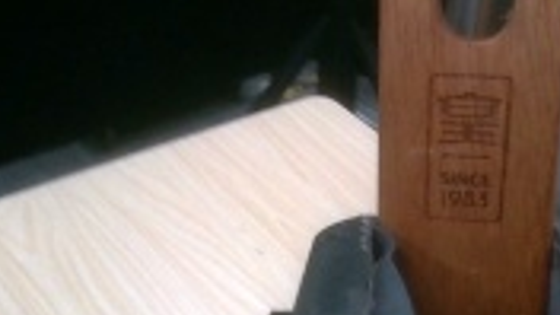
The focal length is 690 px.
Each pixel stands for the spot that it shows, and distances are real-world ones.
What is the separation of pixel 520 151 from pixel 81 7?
129.4 cm

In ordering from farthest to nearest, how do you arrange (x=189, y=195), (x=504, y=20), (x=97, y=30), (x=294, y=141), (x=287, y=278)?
1. (x=97, y=30)
2. (x=294, y=141)
3. (x=189, y=195)
4. (x=287, y=278)
5. (x=504, y=20)

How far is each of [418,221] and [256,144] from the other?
25.27 inches

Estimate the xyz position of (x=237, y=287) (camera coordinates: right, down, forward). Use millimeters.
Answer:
(-33, 106, 565)

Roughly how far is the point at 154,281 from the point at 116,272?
33 millimetres

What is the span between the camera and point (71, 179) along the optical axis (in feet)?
2.226

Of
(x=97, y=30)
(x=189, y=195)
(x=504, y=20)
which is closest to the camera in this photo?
(x=504, y=20)

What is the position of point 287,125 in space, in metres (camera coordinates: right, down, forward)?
(0.011, -0.033, 0.761)

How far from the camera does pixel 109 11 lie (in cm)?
134.2

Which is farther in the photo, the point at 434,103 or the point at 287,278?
the point at 287,278

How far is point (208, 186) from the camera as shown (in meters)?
0.674

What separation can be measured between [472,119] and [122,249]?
54.2cm

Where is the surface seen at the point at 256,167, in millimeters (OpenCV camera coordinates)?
(-21, 11, 700)

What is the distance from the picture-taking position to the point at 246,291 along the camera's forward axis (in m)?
0.561

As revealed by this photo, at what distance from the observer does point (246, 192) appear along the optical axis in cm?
66.6

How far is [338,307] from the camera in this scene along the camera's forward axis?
0.074m

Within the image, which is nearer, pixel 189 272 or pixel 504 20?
pixel 504 20

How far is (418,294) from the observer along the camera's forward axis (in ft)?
0.302

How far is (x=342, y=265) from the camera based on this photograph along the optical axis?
0.084 metres

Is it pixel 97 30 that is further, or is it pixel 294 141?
pixel 97 30

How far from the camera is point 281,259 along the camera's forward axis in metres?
0.593

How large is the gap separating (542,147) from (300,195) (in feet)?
1.895
